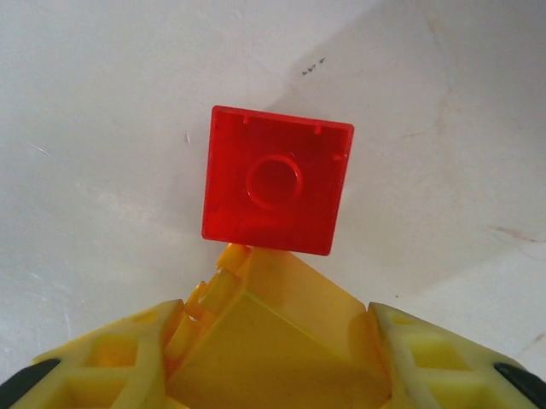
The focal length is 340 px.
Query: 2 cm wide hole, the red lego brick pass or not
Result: no
